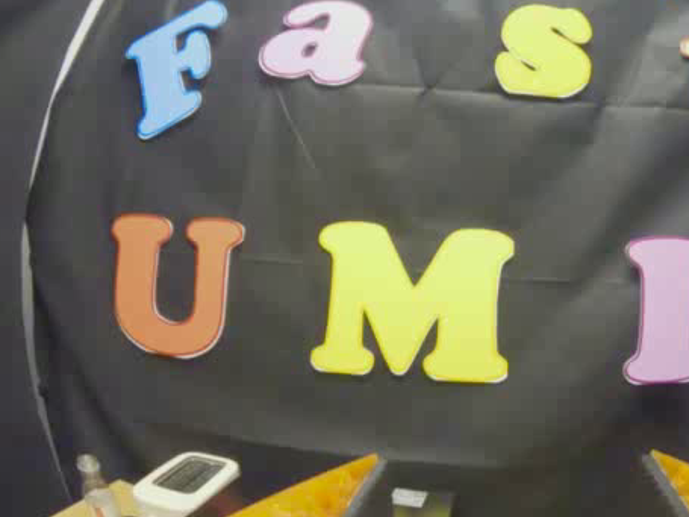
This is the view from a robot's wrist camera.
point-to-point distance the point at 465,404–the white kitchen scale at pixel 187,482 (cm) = 51.1
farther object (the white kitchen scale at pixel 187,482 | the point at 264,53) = point at 264,53
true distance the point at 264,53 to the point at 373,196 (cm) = 44.6
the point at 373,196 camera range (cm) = 87.1
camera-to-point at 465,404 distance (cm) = 77.7
